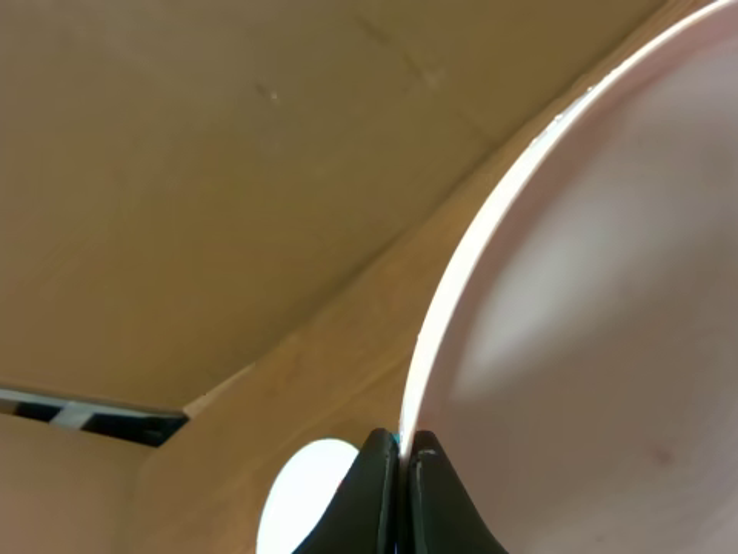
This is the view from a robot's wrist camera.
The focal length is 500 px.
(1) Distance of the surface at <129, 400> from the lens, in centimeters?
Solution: The surface at <129, 400> sits about 83.7 cm away.
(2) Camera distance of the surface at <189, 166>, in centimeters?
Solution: 50.5 cm.
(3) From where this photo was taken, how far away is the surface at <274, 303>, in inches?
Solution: It's about 27.0 in away.
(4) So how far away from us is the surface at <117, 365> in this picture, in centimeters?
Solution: Approximately 75.6 cm.
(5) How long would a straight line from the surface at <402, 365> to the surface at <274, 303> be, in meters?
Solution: Estimated: 0.243 m.
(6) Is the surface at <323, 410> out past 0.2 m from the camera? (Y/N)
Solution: Y.
